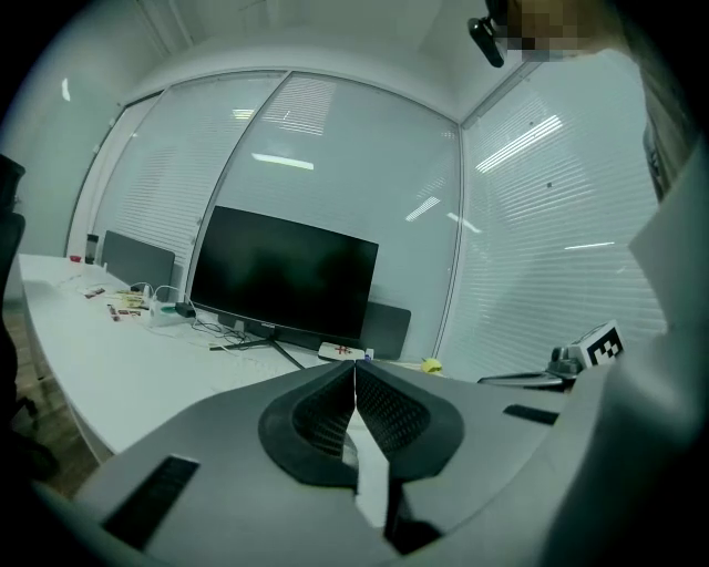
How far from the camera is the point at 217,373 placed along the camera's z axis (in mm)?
325

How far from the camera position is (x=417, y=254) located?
77.7 cm

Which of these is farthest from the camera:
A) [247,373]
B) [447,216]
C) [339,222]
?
[447,216]

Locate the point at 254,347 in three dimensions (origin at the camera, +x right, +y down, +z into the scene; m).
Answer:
(-0.355, 0.236, 0.523)

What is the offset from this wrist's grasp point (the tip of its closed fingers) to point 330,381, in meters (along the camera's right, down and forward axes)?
(-0.019, -0.005, -0.036)

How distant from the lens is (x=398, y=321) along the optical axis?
0.701 meters

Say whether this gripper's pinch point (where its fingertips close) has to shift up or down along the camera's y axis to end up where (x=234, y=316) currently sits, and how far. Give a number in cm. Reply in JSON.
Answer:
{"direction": "down", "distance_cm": 6.2}

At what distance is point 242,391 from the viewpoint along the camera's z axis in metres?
0.055

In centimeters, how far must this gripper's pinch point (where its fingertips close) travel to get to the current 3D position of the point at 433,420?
7.1

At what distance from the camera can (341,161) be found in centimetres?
71.7

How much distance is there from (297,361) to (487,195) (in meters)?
1.132

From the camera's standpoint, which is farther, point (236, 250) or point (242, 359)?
point (236, 250)

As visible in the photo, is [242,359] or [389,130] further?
[389,130]

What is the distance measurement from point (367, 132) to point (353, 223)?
1.861 feet

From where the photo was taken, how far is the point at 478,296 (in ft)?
2.150

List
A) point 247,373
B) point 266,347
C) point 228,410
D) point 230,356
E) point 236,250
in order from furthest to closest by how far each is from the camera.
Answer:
point 266,347 → point 236,250 → point 230,356 → point 247,373 → point 228,410

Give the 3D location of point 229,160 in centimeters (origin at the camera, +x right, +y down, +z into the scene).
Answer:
(-62.1, -60.9, 61.2)

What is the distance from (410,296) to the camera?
30.30 inches

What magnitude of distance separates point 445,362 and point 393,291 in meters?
0.460

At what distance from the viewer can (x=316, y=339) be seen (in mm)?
634

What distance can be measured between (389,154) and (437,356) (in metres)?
1.097

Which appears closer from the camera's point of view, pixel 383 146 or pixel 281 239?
pixel 281 239

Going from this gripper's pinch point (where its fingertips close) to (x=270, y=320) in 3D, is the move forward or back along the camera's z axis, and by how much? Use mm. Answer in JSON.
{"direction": "forward", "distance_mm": 394}

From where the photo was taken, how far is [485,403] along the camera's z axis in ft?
0.142

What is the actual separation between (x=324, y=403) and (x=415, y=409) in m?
0.040

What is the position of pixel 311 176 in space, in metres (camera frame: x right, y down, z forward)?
(-0.195, -0.488, 0.693)

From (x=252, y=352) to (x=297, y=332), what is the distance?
0.173m
